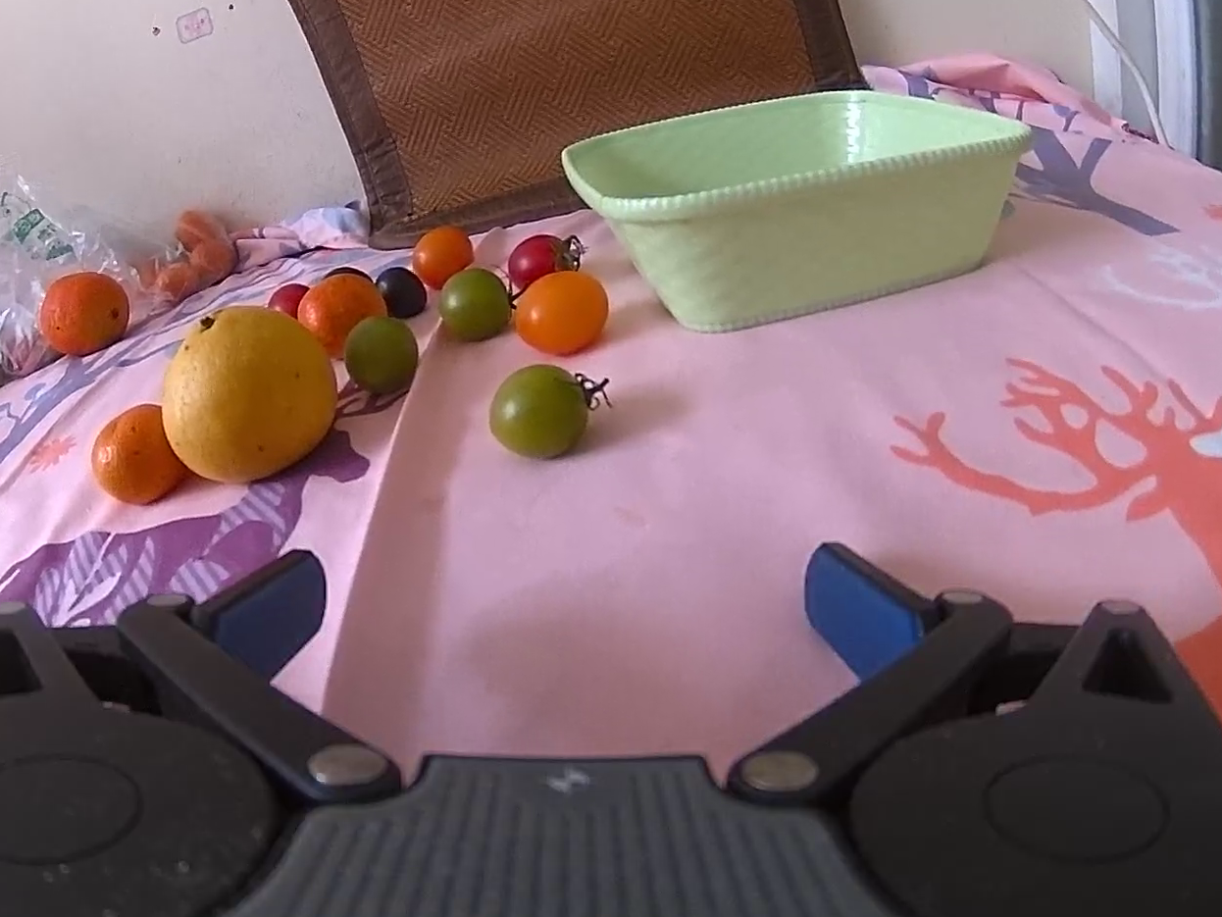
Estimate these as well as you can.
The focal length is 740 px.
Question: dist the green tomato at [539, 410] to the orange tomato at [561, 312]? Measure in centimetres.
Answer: 6.4

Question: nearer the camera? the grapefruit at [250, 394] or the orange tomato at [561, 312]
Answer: grapefruit

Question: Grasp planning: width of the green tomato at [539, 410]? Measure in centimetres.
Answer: 2.8

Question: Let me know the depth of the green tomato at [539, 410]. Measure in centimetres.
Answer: 20.2

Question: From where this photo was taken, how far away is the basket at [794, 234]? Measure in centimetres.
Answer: 22.2

